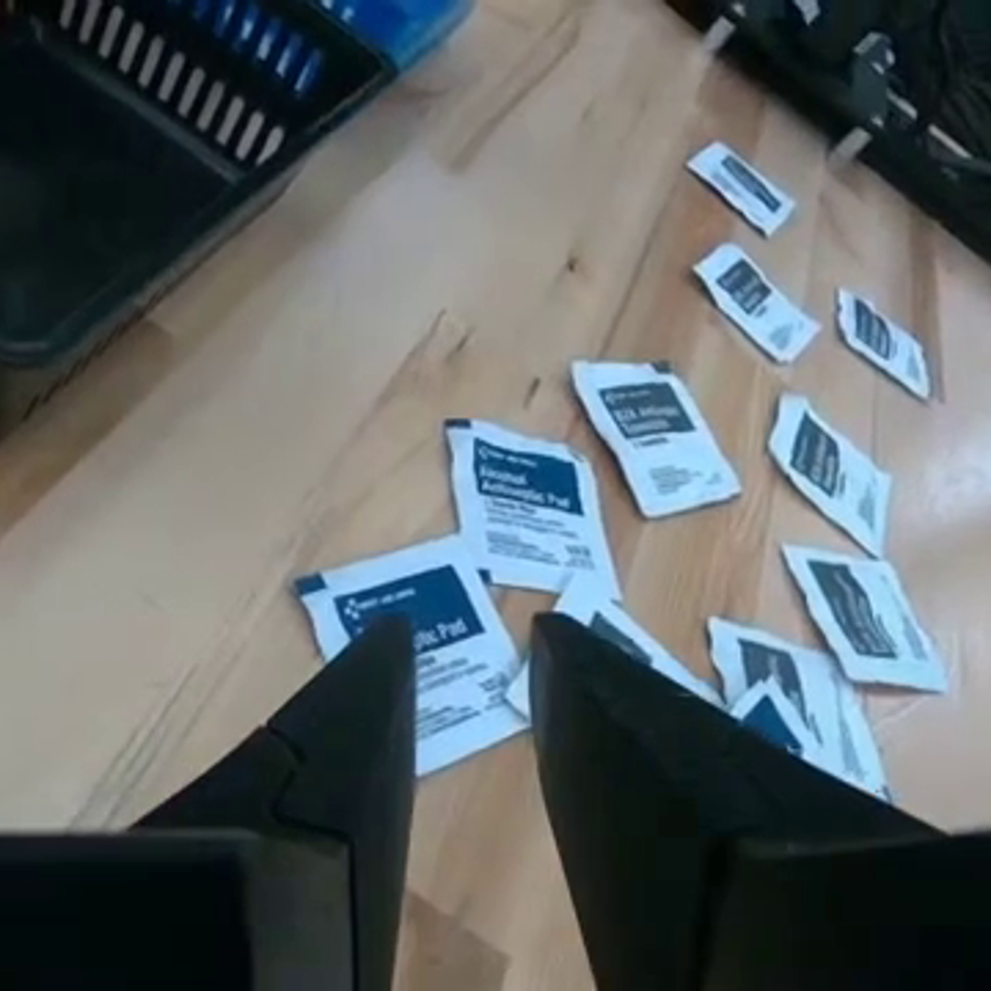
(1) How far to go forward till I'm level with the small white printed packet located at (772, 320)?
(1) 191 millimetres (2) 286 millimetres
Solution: 2
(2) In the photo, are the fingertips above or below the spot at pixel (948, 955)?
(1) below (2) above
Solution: 2
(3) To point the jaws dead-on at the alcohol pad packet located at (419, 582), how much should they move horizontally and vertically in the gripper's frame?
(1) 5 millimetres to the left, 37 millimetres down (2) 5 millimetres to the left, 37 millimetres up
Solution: 1
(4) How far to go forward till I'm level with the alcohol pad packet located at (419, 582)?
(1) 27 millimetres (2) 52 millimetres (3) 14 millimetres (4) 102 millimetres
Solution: 4
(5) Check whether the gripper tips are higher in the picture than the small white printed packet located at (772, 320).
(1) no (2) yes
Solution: 1
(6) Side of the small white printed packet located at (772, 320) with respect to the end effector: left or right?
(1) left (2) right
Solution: 2
